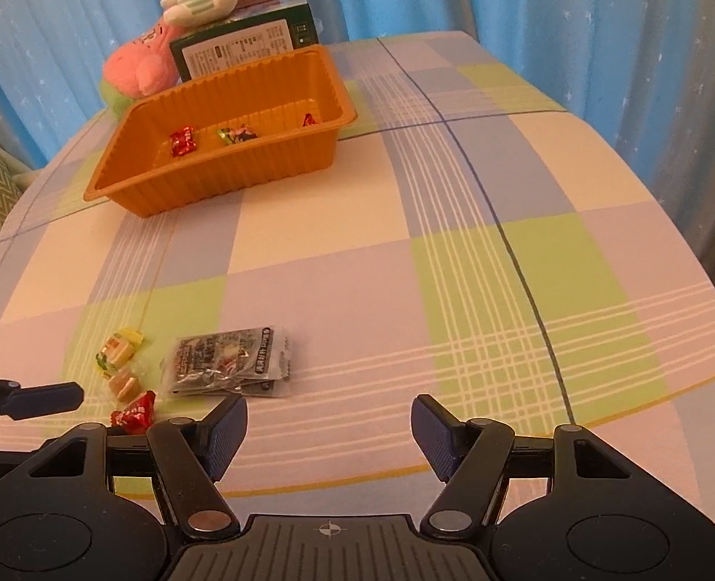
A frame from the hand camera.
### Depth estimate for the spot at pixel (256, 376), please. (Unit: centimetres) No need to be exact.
23 centimetres

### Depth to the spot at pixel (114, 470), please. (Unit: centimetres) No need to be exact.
7 centimetres

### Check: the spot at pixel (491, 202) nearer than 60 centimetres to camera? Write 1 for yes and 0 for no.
1

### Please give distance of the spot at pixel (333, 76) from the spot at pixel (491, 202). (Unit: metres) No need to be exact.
0.21 metres

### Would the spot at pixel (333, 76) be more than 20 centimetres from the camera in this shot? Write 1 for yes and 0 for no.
1

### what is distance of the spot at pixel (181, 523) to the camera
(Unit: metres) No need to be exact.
0.05 metres

